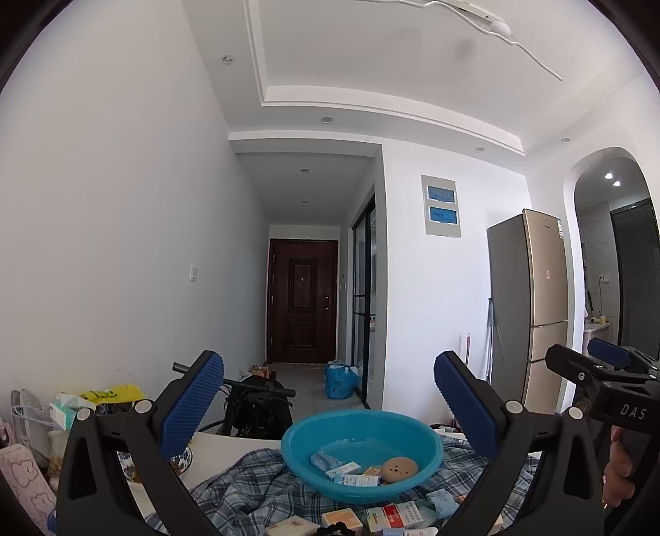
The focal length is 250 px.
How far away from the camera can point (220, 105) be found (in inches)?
53.74

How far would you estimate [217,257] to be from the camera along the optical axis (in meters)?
1.806

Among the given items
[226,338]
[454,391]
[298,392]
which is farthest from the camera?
[298,392]

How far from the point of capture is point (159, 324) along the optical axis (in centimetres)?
98.2

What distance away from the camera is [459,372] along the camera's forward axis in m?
0.086

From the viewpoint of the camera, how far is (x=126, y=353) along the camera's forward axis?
2.319 feet

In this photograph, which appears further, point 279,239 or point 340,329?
point 279,239

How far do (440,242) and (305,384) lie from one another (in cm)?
247.4

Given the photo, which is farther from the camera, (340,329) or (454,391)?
(340,329)

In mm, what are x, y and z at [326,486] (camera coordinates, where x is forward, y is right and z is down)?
(307, -5, 336)

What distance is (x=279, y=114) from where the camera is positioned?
1556 mm

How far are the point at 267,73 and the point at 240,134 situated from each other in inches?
22.92

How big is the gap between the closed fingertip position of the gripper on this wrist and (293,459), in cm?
40.0

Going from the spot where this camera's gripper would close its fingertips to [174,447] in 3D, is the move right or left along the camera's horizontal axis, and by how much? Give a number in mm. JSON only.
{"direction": "left", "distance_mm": 54}

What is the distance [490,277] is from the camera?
178.9 cm

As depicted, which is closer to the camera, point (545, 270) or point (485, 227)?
point (545, 270)

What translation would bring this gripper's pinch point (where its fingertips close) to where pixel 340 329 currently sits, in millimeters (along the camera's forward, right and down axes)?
(3857, 176, 773)

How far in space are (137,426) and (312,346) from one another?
440.3 centimetres

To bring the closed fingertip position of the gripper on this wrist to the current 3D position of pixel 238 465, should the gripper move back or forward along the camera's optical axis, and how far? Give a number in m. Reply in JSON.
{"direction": "forward", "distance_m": 0.288}

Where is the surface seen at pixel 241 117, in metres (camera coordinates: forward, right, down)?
(1.551, -0.664, -1.214)

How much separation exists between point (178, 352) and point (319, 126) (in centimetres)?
183.7

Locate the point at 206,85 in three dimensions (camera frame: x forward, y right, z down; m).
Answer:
(1.088, -0.759, -1.198)

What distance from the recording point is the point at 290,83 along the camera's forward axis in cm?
142.3

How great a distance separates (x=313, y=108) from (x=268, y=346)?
12.322 ft

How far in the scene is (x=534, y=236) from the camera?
131.5cm

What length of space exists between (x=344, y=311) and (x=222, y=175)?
2.572 m

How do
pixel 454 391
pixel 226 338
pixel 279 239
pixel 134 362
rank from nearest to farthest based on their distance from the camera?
pixel 454 391, pixel 134 362, pixel 226 338, pixel 279 239
